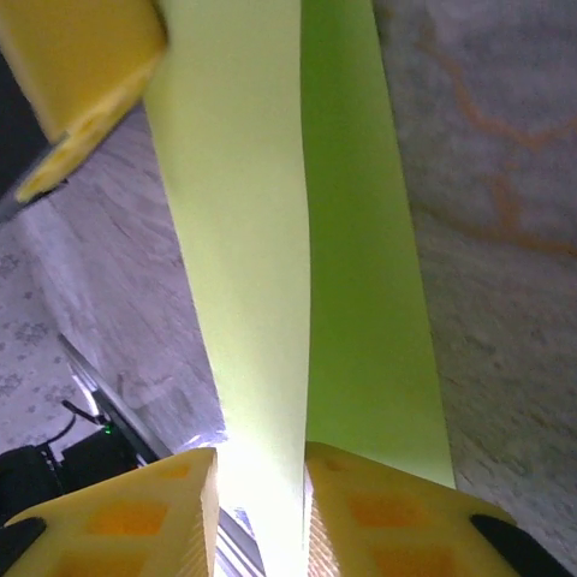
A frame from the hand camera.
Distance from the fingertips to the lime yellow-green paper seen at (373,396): 0.033 m.
